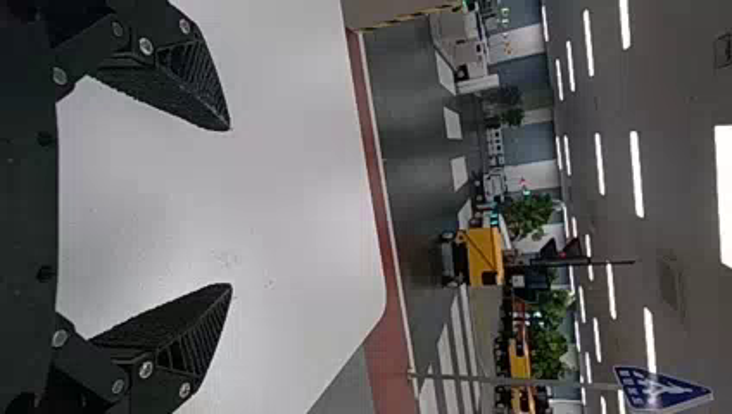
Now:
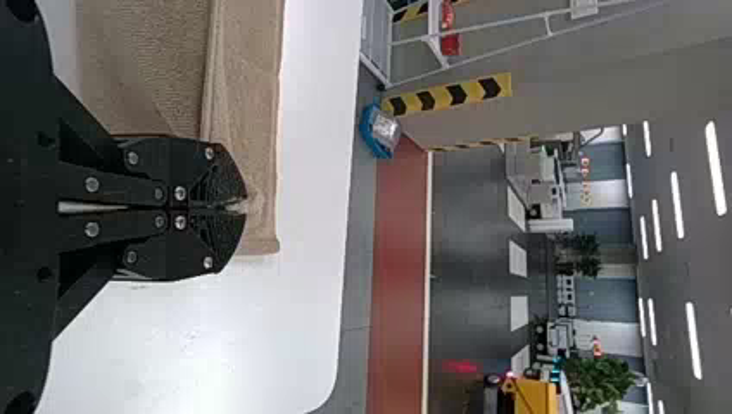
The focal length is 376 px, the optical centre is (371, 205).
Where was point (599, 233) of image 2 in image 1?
[521, 83]
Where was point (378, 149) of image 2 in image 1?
hidden
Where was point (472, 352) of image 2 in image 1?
[426, 217]
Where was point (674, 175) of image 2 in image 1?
[586, 13]
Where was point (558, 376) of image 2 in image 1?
[497, 219]
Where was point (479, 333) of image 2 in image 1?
[429, 200]
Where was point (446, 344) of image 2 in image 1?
[405, 216]
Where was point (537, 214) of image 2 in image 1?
[465, 75]
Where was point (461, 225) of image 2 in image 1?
[400, 102]
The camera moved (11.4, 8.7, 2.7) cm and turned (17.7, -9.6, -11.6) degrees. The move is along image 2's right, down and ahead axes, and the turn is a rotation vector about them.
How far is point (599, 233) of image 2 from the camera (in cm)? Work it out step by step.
In image 1: (521, 83)
Lens distortion: small
Corrected for the turn = (521, 83) rotated by (-17.7, 9.6, 11.6) degrees = (603, 238)
Shift in y = 238 - 233 = 5 px, too small to triangulate
Depth ~ 1313.5 cm
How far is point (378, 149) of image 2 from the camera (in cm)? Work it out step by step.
In image 1: hidden, so can't triangulate
Depth ~ 222.5 cm
